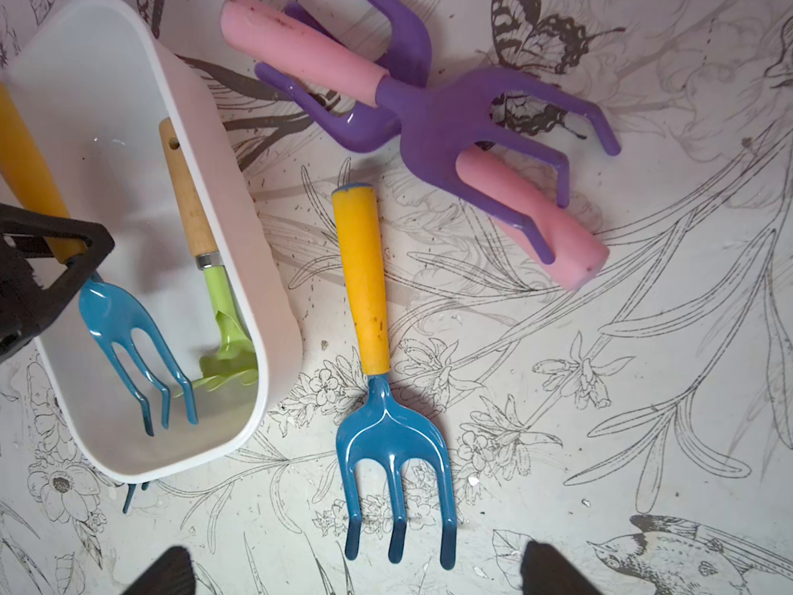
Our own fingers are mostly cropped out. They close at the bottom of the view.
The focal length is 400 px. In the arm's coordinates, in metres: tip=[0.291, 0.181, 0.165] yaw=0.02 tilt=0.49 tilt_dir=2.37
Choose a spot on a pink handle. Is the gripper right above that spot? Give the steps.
Pink handle: at (262, 30)
Going straight down, the gripper lands at: (454, 399)
Error right in the image ≈ -0.100 m
Error up in the image ≈ 0.187 m
Image right, in the arm's axes = (cos(yaw), sin(yaw)) = (cos(0.02), sin(0.02)) = (1.000, 0.020)
Image up, in the arm's axes = (-sin(yaw), cos(yaw)) = (-0.020, 1.000)
Move = error right × image right + error up × image up = -0.100 × (1.000, 0.020) + 0.187 × (-0.020, 1.000) = (-0.104, 0.185) m
Target = tip + move = (0.291, 0.181) + (-0.104, 0.185) = (0.187, 0.366) m
Distance to move = √((-0.104)² + 0.185²) = 0.212 m
Lined up (within 0.02 m)? 0.212 ≥ 0.02, so no
